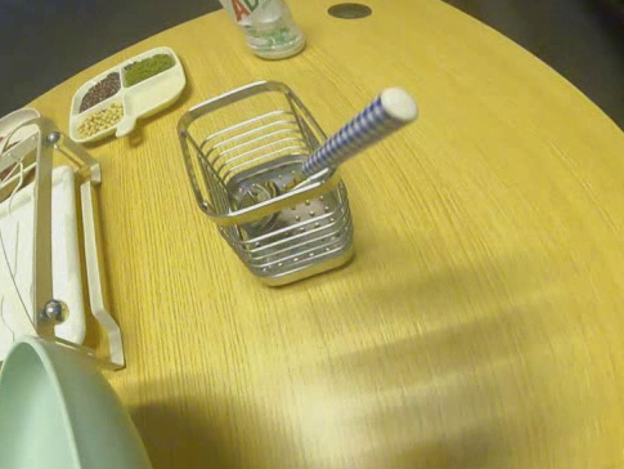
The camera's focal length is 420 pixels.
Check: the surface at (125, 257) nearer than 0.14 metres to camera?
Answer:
no
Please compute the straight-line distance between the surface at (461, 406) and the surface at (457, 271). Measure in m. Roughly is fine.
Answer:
Roughly 0.09 metres in a straight line.
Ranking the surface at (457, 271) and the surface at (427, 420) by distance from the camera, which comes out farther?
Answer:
Probably the surface at (457, 271).
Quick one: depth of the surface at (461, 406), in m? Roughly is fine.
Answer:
The surface at (461, 406) sits about 0.21 metres away.
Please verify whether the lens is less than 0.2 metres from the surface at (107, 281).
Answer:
no
